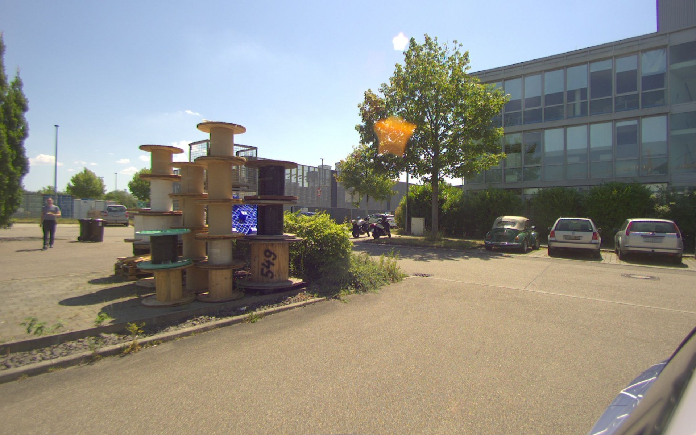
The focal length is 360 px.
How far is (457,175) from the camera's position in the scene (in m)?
19.9

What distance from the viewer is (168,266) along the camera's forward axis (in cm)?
550

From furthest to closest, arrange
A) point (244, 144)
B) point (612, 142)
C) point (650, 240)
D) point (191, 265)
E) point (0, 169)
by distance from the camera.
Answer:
point (612, 142)
point (0, 169)
point (650, 240)
point (244, 144)
point (191, 265)

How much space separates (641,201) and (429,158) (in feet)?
32.7

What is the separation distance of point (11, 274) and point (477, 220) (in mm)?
20461

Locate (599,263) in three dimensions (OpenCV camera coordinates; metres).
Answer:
(8.25, 1.56, 11.62)

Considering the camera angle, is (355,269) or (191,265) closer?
(191,265)

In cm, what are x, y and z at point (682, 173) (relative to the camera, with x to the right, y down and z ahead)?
(1795, -202, 1908)

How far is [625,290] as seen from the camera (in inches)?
301

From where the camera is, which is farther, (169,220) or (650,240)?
(650,240)

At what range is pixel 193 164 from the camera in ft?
21.2

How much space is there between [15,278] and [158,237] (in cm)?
425

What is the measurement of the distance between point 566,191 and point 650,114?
6.28m

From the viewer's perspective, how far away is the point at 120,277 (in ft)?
24.8

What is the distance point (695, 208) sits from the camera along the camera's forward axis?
1561cm

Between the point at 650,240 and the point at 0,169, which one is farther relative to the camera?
the point at 0,169

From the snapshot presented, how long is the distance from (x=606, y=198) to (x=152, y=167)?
775 inches

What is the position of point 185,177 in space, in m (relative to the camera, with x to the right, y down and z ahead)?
(-2.82, -0.61, 6.41)

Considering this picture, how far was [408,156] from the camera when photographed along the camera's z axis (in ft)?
65.3

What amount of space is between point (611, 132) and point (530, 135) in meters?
4.56

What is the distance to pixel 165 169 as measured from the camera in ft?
23.1

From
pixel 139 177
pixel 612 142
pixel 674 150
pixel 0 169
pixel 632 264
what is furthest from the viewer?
pixel 612 142

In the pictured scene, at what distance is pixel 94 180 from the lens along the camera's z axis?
7362 cm
